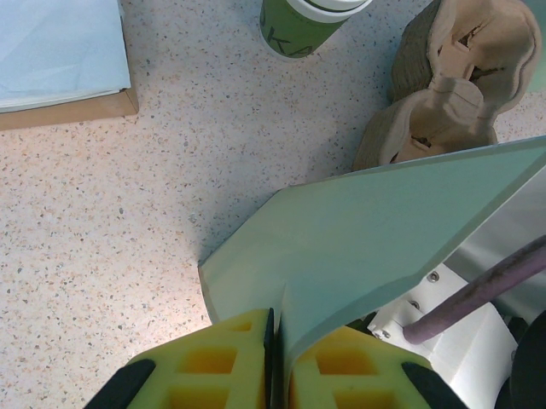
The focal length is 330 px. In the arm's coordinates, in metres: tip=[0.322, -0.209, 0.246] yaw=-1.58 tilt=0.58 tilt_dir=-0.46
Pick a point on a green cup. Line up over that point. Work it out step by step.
Green cup: pixel (294, 25)
Going straight down, the gripper lands at: (212, 252)
Offset right in the image ≈ 0.057 m
Offset up in the image ≈ 0.186 m
Image right, in the arm's axes = (cos(yaw), sin(yaw)) = (cos(-1.58), sin(-1.58)) = (-0.009, -1.000)
Image up, in the arm's axes = (-sin(yaw), cos(yaw)) = (1.000, -0.009)
Move = offset right * image right + offset up * image up = 0.057 * (-0.009, -1.000) + 0.186 * (1.000, -0.009) = (0.185, -0.059) m
New position = tip + move = (0.322, -0.209) + (0.185, -0.059) = (0.507, -0.268) m
Distance to move = sqrt(0.185^2 + (-0.059)^2) = 0.194 m
Lined up to begin with (within 0.02 m)? 0.194 >= 0.02, so no
